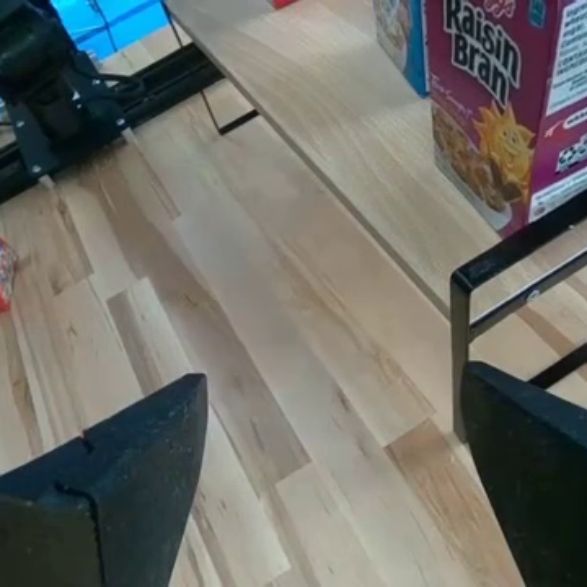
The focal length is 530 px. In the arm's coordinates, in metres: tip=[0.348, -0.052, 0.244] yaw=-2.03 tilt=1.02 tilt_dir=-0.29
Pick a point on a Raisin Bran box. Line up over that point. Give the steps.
Raisin Bran box: at (538, 62)
Spot straight below the gripper: (417, 576)
Error right in the picture ≈ 0.066 m
Error up in the picture ≈ 0.099 m
Picture right, in the arm's axes = (cos(yaw), sin(yaw)) = (cos(-2.03), sin(-2.03)) = (-0.443, -0.896)
Picture up, in the arm's axes = (-sin(yaw), cos(yaw)) = (0.896, -0.443)
Move = error right · picture right + error up · picture up = 0.066 · (-0.443, -0.896) + 0.099 · (0.896, -0.443) = (0.059, -0.103) m
New position = tip + move = (0.348, -0.052) + (0.059, -0.103) = (0.407, -0.155) m
Length of the move = √(0.059² + (-0.103)²) = 0.119 m
Lined up to begin with (within 0.02 m)? 0.119 ≥ 0.02, so no
